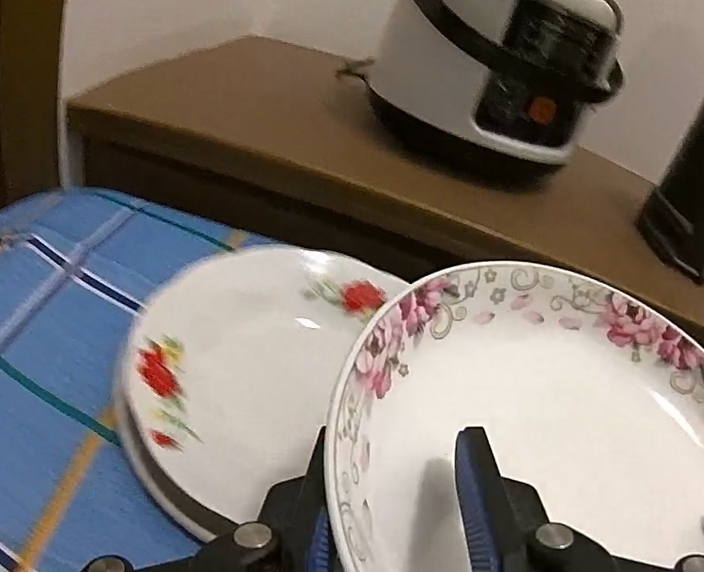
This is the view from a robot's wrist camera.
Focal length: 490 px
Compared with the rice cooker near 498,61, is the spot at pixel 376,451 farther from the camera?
No.
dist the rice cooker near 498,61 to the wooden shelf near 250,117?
21.0 cm.
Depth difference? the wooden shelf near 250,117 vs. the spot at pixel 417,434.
26.9 cm.
